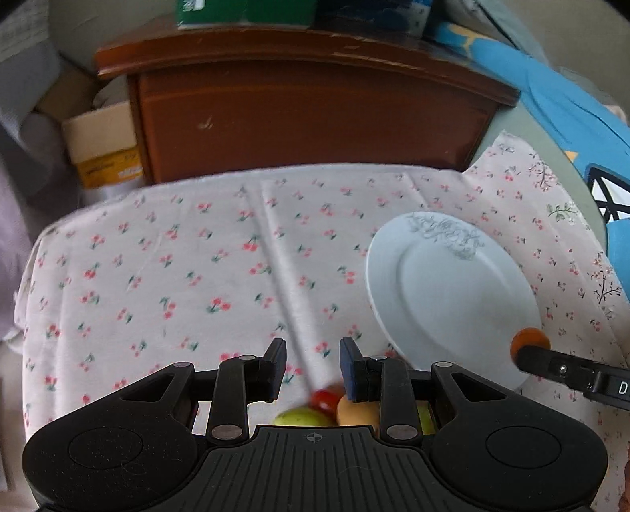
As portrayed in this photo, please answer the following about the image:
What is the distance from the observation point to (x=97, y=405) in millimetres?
57

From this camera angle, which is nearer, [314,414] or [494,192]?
[314,414]

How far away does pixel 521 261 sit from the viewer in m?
0.323

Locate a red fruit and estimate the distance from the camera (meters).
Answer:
(325, 398), 0.179 meters

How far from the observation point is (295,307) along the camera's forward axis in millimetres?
233

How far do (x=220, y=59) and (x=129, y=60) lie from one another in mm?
78

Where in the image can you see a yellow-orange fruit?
[355, 411]

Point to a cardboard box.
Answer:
(103,145)

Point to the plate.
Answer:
(455, 292)

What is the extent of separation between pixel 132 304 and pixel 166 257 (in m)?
0.053

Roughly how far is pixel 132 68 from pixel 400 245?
295mm

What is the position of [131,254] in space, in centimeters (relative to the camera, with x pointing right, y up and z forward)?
(-16.7, 0.3, 23.6)

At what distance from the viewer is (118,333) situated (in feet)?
0.622

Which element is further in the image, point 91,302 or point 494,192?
point 494,192

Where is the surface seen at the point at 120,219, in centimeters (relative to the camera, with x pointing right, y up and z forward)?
(-19.7, 4.0, 25.6)

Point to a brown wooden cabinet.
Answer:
(307, 116)

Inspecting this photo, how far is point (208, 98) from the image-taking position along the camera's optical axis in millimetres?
238

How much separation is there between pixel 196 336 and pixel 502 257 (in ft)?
1.074

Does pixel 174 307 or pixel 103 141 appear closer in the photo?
pixel 174 307

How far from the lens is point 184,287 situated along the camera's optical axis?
22.7 centimetres

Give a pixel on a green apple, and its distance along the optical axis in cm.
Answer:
(302,416), 16.1 cm

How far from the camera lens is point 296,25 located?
0.197 meters

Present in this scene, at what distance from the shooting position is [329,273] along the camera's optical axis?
0.259m
